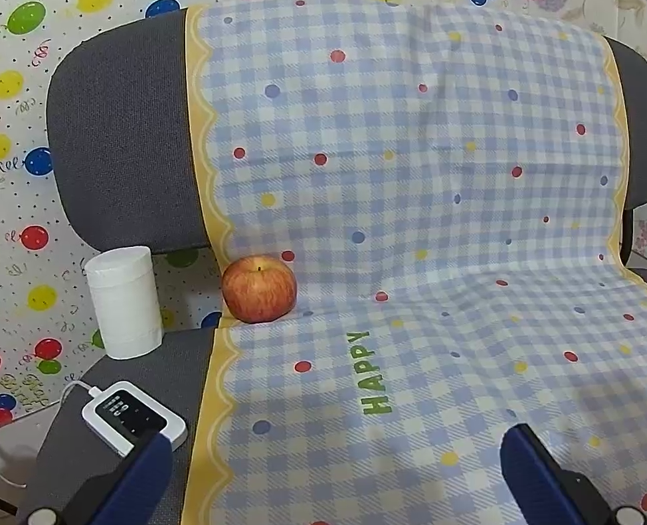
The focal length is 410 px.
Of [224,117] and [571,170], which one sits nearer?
[224,117]

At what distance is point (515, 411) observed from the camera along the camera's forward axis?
282mm

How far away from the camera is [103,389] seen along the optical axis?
0.350m

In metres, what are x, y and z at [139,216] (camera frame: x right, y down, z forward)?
(-0.198, -0.054, 0.413)

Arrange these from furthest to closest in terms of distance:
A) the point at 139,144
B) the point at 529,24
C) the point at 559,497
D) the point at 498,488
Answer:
the point at 529,24 → the point at 139,144 → the point at 498,488 → the point at 559,497

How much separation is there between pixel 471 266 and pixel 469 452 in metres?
0.300

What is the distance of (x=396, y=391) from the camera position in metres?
0.324

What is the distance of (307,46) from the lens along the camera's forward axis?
1.282 feet

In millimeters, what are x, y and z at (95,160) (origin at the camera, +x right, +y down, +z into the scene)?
(-245, -118, 386)

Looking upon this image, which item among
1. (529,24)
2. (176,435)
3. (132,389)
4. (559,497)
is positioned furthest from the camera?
(529,24)

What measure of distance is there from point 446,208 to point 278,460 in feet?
1.110

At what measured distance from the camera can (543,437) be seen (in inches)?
9.88

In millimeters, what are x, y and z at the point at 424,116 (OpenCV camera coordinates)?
(108, -162, 418)

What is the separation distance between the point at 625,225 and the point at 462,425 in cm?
48.8

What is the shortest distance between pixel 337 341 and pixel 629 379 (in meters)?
0.300

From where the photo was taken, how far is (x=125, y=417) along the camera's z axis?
29.7 centimetres

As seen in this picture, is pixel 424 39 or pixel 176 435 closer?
pixel 176 435

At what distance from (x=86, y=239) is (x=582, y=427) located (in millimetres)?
524

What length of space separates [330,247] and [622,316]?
0.368 m

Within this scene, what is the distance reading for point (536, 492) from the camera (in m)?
0.078

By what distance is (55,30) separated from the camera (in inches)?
14.66

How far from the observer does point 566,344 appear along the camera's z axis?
356 millimetres

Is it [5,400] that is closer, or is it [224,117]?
[224,117]
